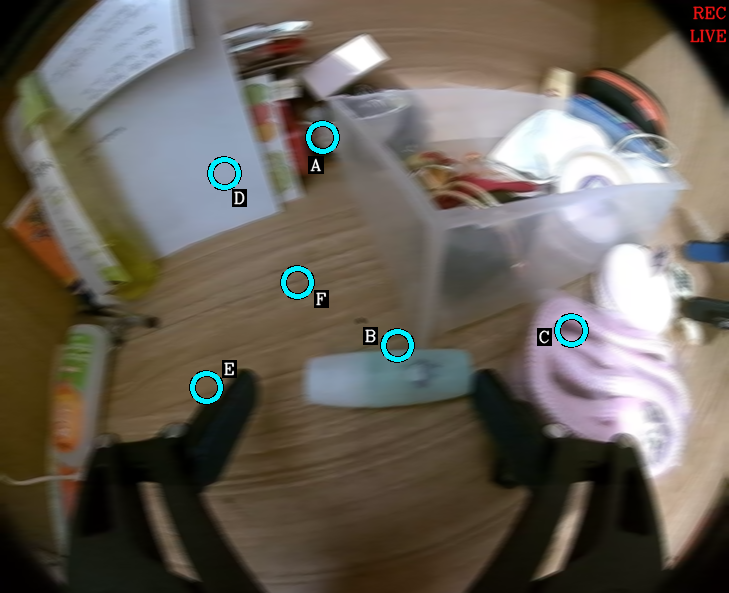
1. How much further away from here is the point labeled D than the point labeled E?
46 mm
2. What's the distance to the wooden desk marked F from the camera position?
164 mm
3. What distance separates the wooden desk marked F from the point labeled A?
138 mm
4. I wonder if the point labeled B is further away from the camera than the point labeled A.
Nope
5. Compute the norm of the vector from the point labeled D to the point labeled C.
237 mm
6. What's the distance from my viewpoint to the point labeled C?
106 mm
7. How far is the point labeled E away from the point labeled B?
104 mm
